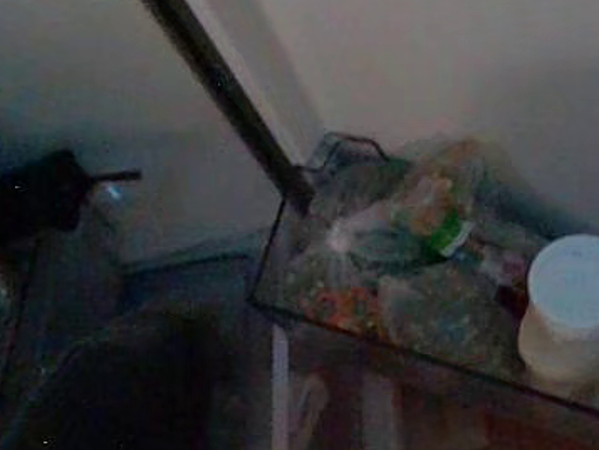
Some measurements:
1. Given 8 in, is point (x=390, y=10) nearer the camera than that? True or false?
false
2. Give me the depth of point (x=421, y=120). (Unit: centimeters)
Somewhere near 36.8 cm.
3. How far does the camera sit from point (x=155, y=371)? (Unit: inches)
About 3.2 in.
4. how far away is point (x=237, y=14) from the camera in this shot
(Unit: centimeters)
Roughly 32.0 cm from the viewpoint.
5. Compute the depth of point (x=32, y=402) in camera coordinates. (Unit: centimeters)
I'd estimate 7.2 cm.
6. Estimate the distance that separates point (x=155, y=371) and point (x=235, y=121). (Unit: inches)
Looks like 12.6 in.
